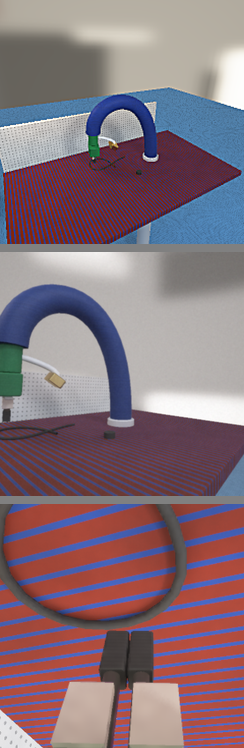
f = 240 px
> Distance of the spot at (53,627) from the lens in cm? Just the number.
18.4
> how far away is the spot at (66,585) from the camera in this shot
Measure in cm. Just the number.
15.5
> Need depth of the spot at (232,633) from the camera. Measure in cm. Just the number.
16.5
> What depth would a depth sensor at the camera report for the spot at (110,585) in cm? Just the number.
15.1
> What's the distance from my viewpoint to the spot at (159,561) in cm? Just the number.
13.4
